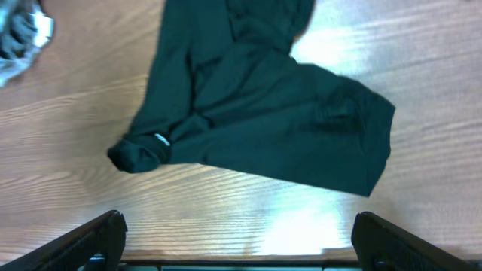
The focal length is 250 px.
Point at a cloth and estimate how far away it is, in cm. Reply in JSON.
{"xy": [253, 113], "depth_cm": 39.7}
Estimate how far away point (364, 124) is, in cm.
33.7
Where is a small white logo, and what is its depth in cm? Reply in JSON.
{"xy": [160, 136], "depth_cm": 42.2}
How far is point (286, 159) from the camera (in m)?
0.382
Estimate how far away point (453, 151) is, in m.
0.342
